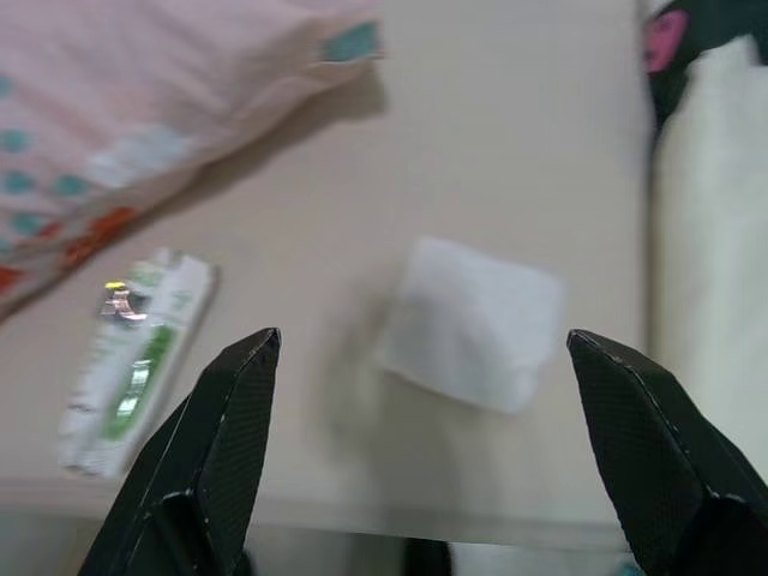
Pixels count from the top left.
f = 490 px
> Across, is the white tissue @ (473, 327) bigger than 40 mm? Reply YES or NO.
YES.
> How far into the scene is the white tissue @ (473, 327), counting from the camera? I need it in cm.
30.4 cm.
